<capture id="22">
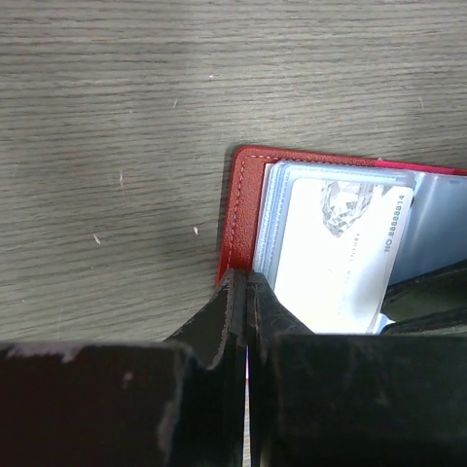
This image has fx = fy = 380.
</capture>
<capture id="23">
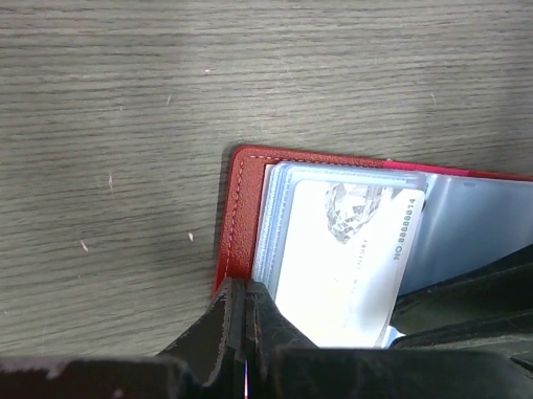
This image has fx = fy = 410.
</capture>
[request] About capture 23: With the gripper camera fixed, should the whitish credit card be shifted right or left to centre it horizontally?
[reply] left
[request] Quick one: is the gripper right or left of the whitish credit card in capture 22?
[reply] left
